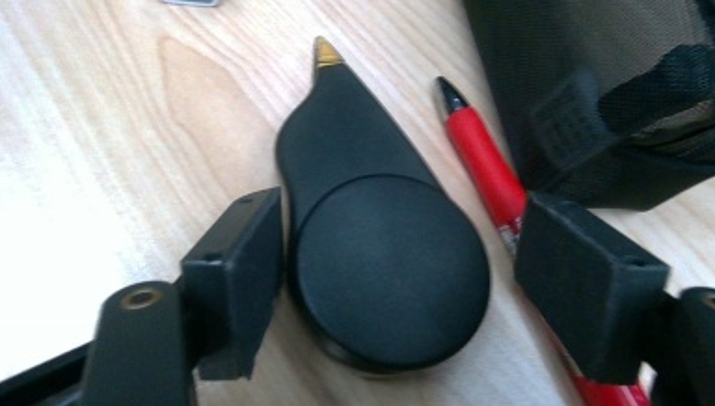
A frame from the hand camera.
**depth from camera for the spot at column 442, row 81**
About 13.4 cm.

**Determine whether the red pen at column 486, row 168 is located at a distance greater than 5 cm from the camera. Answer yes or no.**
Yes.

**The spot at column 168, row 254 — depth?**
About 10.3 cm.

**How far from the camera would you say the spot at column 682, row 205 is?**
About 14.0 cm.

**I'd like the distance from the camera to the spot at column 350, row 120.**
About 9.8 cm.

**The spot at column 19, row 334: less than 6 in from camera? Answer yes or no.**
Yes.

